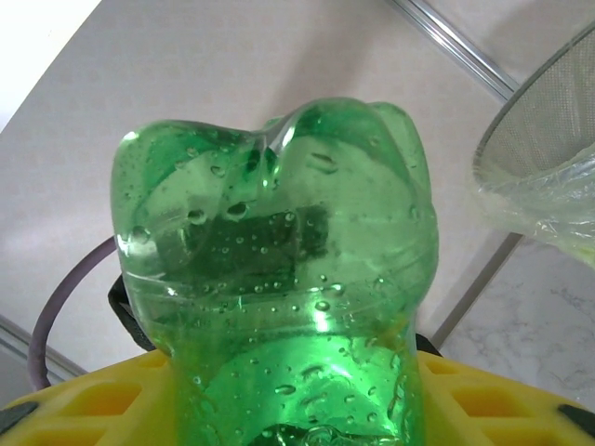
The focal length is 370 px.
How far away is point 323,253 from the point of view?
0.224ft

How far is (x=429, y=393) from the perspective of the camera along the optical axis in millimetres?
68

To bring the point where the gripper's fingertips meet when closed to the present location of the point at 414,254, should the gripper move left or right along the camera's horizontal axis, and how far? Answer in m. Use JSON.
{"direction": "right", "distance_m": 0.023}

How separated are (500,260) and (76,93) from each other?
0.915 m

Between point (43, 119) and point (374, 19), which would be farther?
point (374, 19)

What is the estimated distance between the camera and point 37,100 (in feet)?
2.255

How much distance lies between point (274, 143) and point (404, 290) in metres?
0.039

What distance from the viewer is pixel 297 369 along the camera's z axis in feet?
0.210

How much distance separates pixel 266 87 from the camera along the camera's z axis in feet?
2.388

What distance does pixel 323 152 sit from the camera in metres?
0.072

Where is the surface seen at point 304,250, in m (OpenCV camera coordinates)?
(0.001, 0.005, 0.068)

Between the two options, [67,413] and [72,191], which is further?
[72,191]

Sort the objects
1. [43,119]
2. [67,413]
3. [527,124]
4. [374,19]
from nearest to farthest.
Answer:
1. [67,413]
2. [527,124]
3. [43,119]
4. [374,19]

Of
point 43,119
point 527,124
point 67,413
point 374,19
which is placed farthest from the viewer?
point 374,19

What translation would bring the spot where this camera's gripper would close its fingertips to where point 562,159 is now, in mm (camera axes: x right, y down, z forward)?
(320, -116, 344)

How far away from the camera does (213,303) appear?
0.067m

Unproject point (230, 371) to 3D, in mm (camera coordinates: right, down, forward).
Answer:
(-12, 26, 65)

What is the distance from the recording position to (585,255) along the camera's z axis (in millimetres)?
338

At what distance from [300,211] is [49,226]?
809 mm

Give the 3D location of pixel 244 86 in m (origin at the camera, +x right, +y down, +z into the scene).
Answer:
(-0.105, -0.276, 0.723)

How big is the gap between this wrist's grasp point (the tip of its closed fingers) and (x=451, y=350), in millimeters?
705

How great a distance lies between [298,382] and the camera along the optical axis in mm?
64

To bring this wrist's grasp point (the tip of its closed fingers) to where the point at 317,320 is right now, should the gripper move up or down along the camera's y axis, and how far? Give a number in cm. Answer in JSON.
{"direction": "up", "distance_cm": 1.9}

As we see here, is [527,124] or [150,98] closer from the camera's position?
[527,124]

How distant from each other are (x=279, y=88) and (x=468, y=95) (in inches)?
15.90

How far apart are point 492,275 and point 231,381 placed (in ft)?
2.677
